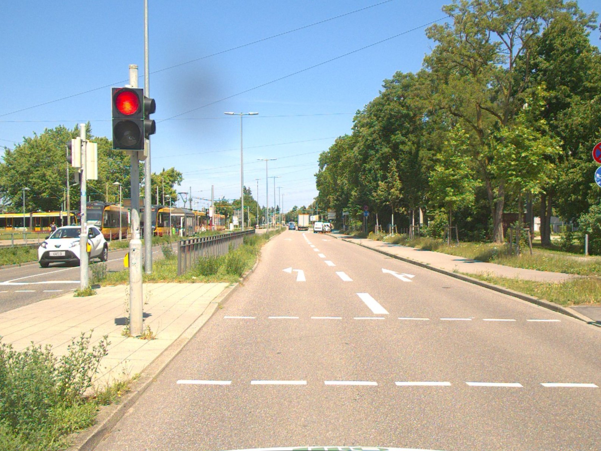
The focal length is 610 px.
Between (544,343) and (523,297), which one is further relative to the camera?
(523,297)

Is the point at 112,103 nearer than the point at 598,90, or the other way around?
the point at 112,103

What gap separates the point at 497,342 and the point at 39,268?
19.5 m

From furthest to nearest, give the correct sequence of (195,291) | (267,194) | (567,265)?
(267,194) → (567,265) → (195,291)

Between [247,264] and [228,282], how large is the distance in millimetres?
4532

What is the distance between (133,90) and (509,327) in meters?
6.19

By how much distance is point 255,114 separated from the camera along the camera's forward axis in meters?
41.5

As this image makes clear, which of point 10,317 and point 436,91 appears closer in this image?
point 10,317

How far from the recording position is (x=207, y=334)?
8313mm

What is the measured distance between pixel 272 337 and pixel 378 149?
172 feet

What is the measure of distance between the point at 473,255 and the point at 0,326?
64.5 ft

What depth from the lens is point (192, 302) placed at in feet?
35.3

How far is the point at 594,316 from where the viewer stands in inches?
391

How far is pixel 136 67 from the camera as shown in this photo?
7.79m

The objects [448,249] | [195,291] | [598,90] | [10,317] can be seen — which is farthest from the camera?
[598,90]

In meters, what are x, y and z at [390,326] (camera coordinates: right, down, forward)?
(1.34, 1.43, 9.02)

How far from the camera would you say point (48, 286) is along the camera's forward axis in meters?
15.6

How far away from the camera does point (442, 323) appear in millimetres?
9389

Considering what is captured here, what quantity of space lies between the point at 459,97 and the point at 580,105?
9.28m

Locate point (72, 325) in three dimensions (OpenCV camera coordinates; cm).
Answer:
(-316, 132, 847)

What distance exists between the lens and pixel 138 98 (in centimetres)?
753

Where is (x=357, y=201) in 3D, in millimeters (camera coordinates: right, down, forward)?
(6594, -2681, 69987)

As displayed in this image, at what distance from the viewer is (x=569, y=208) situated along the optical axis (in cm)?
3151
